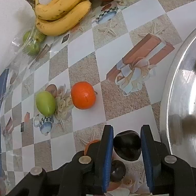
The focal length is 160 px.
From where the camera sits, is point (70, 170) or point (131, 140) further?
point (131, 140)

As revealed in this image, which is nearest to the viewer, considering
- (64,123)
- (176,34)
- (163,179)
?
(163,179)

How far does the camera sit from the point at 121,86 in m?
0.213

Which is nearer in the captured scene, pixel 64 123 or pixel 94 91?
pixel 94 91

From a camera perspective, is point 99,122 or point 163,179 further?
point 99,122

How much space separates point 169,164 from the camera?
69 mm

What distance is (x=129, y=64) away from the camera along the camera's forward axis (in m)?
0.214

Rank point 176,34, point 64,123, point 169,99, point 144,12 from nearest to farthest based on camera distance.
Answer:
point 169,99 → point 176,34 → point 144,12 → point 64,123

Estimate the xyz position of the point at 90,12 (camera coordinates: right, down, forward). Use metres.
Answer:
(-0.024, -0.192, 0.325)

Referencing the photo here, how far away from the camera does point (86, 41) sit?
286 millimetres

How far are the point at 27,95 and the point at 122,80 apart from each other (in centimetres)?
28.6

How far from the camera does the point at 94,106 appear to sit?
23.4 centimetres

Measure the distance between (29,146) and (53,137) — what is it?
0.099m

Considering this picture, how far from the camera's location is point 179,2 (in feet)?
0.604

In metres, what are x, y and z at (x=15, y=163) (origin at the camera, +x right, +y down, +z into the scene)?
(-0.234, 0.178, 0.367)

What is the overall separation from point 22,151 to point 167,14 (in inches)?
16.48

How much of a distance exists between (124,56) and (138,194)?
0.615 feet

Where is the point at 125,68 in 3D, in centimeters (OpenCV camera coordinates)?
(3.8, -4.2, 21.7)

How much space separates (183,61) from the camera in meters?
0.137

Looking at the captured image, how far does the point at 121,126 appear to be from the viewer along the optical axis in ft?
0.647

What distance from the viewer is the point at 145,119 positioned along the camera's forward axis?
179 mm

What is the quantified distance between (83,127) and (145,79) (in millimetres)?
115

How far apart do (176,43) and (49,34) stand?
30.7 centimetres
